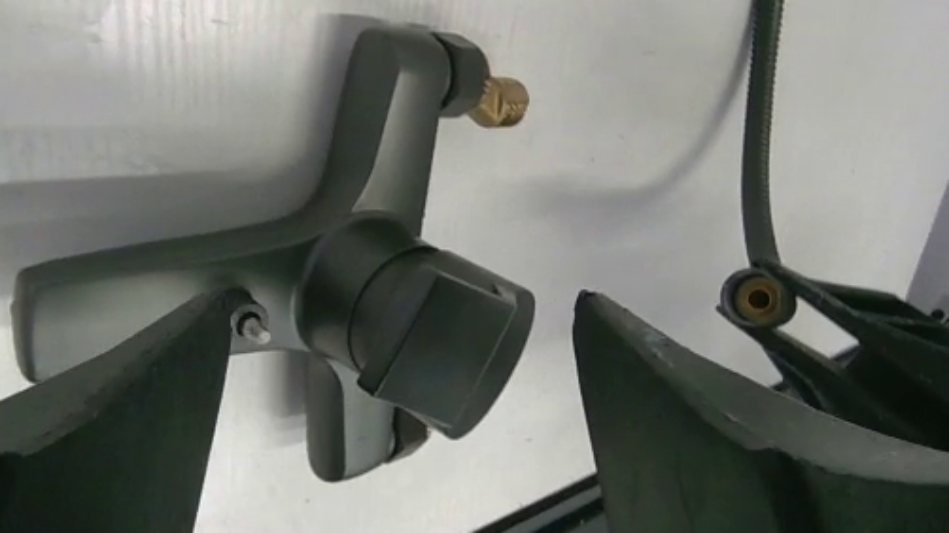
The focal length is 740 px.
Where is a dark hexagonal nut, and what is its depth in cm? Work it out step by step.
Pixel: (469, 67)
Edge pixels: (459, 36), (467, 111)
Size in pixels = √((467 - 459)² + (111 - 36)²) = 75 px
Actual size ≈ 2.6 cm
Distance = focal length · actual size / size in pixels = 740 · 2.6 / 75 = 25.7 cm
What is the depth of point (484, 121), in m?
0.29
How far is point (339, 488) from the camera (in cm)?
33.9
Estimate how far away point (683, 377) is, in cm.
9.9
